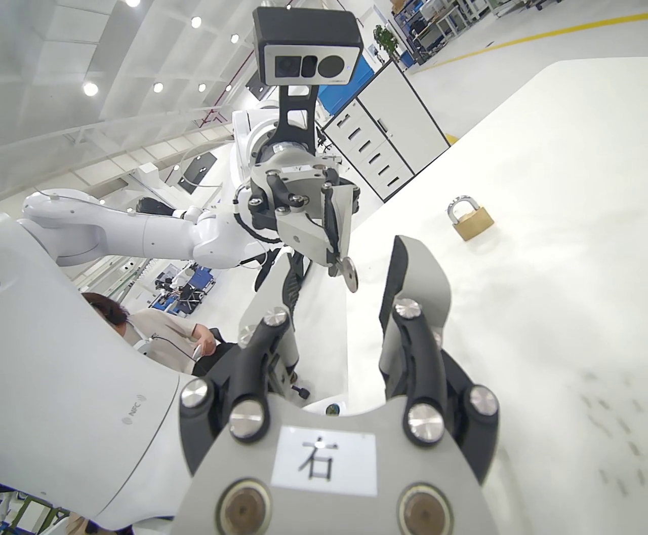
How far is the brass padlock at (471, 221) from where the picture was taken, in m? Approximately 0.319 m.
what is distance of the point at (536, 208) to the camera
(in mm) It's about 280 mm away.
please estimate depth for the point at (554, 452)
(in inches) Roughly 5.7 in.
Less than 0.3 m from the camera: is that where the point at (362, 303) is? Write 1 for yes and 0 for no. 0
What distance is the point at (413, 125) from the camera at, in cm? 204.5 cm from the camera.
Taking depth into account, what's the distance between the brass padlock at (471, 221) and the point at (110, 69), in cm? Approximately 463.1 cm.
